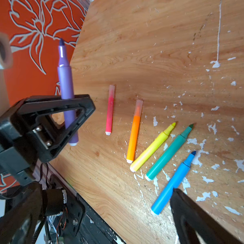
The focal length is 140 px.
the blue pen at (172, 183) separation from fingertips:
17.8 cm
